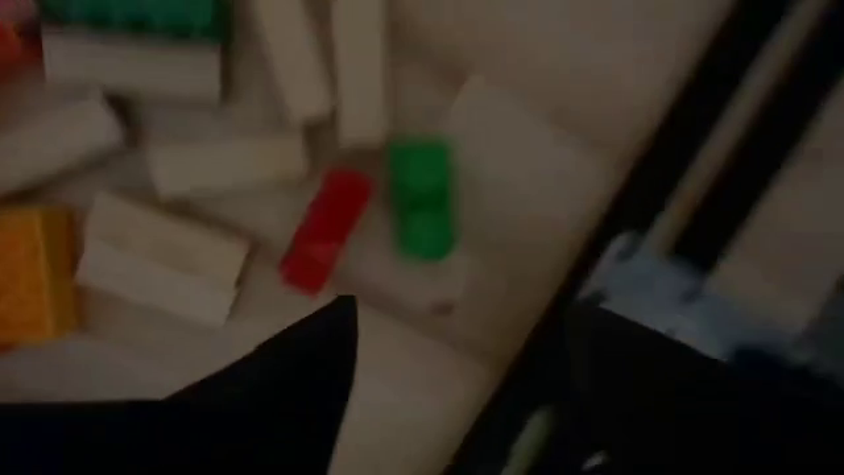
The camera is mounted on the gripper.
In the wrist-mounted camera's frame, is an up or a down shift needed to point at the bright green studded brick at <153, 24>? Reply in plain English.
In the wrist camera frame, the gripper points at the bright green studded brick at <153, 24> by going up.

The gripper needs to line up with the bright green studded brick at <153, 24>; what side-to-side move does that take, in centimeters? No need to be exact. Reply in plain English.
Centering the tool tip on the bright green studded brick at <153, 24> calls for a sideways translation of 13 centimetres left.

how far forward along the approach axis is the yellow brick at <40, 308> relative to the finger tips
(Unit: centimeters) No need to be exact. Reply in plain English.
The fingertips would draw level with the yellow brick at <40, 308> after a forward move of 8 centimetres.

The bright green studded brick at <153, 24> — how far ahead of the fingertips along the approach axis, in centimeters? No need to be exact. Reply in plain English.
Ignoring sideways offset, the bright green studded brick at <153, 24> is ahead of the fingertips along the gripper's pointing direction by 11 centimetres.

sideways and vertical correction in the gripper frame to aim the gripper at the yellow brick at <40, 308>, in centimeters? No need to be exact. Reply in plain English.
The alignment correction needed for the yellow brick at <40, 308> in the tool frame is 19 centimetres left and 4 centimetres down.

